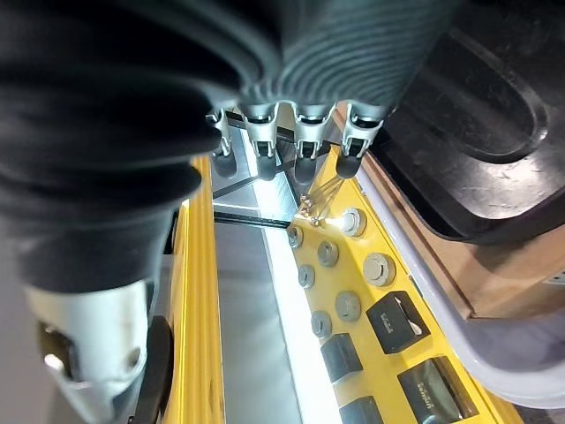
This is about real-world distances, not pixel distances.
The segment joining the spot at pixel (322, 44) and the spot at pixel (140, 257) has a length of 7.2 cm.
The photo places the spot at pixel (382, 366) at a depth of 67.9 cm.
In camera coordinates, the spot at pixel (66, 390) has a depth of 6.8 cm.
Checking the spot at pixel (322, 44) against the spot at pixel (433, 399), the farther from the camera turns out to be the spot at pixel (433, 399).
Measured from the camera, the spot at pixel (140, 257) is 6.6 cm away.
